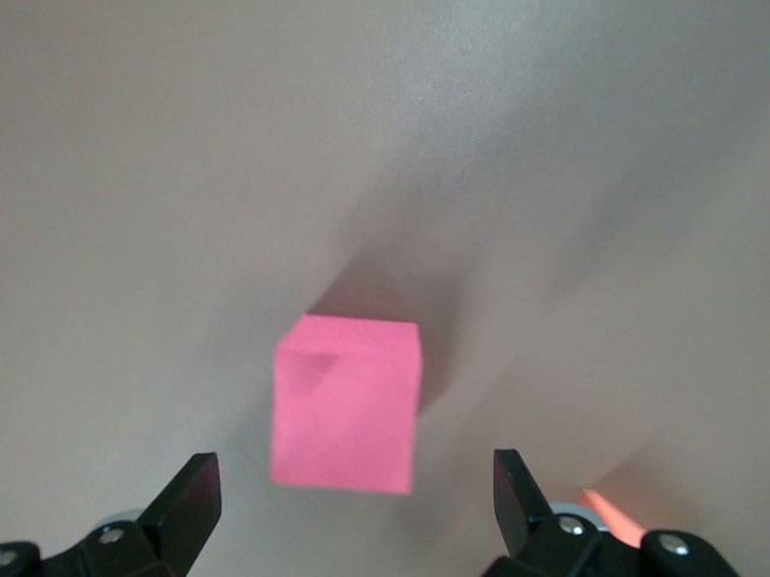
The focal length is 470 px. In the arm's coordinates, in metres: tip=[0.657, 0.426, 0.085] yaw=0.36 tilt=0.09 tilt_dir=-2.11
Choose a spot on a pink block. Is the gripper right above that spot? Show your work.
Pink block: pixel (349, 373)
Where the gripper would land: (364, 427)
Error right in the image ≈ -0.006 m
Error up in the image ≈ 0.023 m
Image right, in the arm's axes = (cos(yaw), sin(yaw)) = (cos(0.36), sin(0.36)) = (0.936, 0.352)
Image up, in the arm's axes = (-sin(yaw), cos(yaw)) = (-0.352, 0.936)
Move = error right × image right + error up × image up = -0.006 × (0.936, 0.352) + 0.023 × (-0.352, 0.936) = (-0.014, 0.019) m
Goal = tip + move = (0.657, 0.426) + (-0.014, 0.019) = (0.643, 0.445) m
Distance to move = √((-0.014)² + 0.019²) = 0.024 m
Lined up (within 0.02 m)? 0.024 ≥ 0.02, so no
